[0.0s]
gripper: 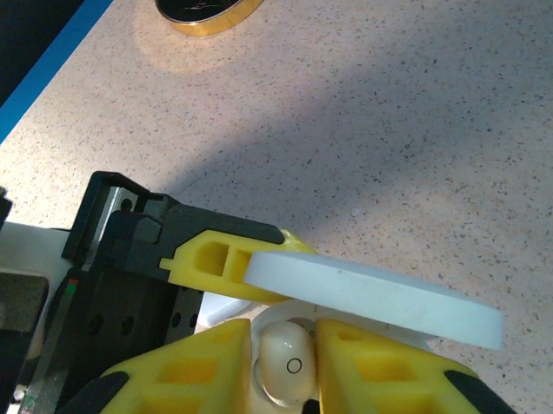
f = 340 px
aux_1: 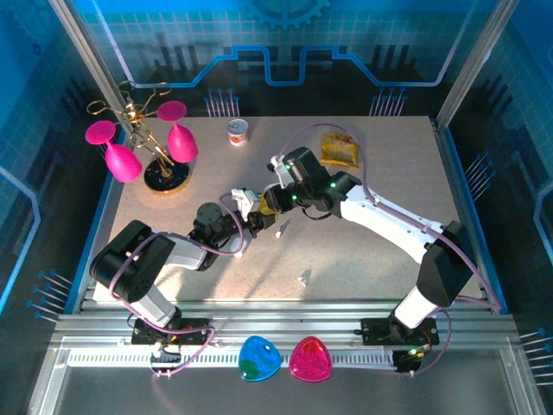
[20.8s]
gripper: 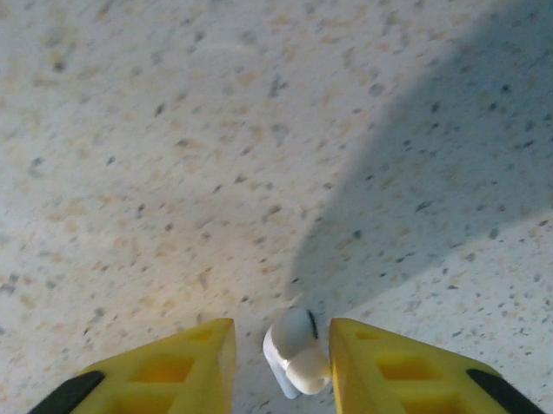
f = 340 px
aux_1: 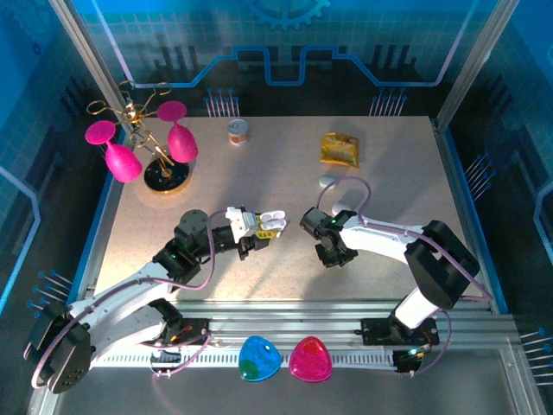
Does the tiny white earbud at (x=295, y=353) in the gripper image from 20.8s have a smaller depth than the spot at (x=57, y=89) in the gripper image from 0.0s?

yes

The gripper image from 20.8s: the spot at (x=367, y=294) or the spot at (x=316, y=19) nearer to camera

the spot at (x=316, y=19)

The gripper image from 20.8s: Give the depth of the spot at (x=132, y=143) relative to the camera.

approx. 0.08 m

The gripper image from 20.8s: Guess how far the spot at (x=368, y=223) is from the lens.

approx. 0.10 m

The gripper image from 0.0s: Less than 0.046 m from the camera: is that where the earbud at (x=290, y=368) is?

no

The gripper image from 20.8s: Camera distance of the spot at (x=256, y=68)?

approx. 0.08 m

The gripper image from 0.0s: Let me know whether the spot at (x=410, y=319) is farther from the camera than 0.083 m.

no

